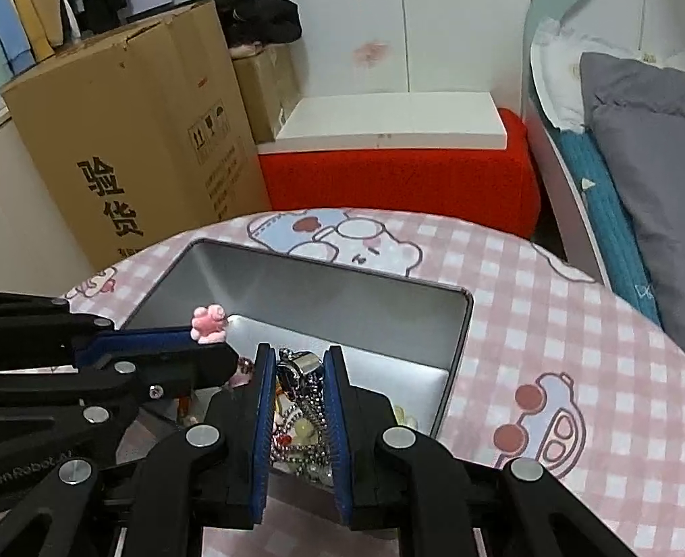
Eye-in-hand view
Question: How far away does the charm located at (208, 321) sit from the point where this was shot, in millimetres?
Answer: 158mm

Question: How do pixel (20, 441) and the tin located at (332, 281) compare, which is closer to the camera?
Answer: pixel (20, 441)

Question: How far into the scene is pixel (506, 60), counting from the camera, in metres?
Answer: 1.096m

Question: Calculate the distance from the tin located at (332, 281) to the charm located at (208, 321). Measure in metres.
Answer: 0.060m

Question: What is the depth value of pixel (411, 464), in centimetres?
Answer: 7.1cm

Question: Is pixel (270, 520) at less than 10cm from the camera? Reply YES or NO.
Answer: NO

